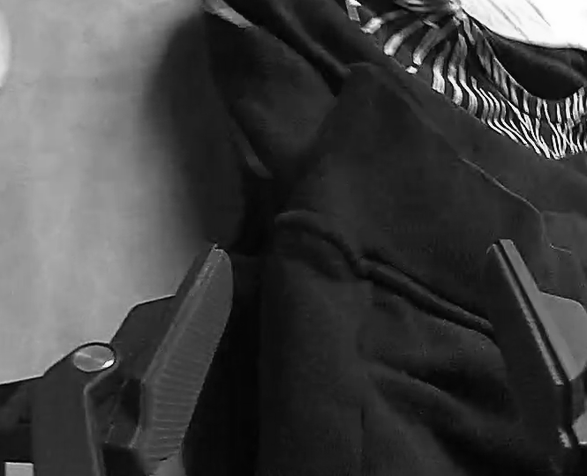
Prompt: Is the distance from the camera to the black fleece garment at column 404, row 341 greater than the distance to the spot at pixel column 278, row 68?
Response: no

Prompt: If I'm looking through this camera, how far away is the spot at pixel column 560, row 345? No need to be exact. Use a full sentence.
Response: The range from the camera to the spot at pixel column 560, row 345 is 3in.

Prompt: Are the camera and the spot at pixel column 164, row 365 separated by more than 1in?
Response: yes

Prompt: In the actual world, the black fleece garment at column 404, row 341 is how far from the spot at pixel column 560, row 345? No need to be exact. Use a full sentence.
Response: The spot at pixel column 560, row 345 lies at a distance from the black fleece garment at column 404, row 341 of about 3in.

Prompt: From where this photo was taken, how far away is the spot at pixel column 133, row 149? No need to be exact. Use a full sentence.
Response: Along the camera's viewing axis, the spot at pixel column 133, row 149 is 8in out.

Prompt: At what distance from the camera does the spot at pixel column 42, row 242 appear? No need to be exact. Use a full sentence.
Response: Relative to the camera, the spot at pixel column 42, row 242 sits at a depth of 7in.

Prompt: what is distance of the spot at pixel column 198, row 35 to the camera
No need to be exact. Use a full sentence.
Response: From the look of it, the spot at pixel column 198, row 35 is 10in from the camera.

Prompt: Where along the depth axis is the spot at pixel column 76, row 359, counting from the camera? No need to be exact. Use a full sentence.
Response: The spot at pixel column 76, row 359 has a depth from the camera of 3in.

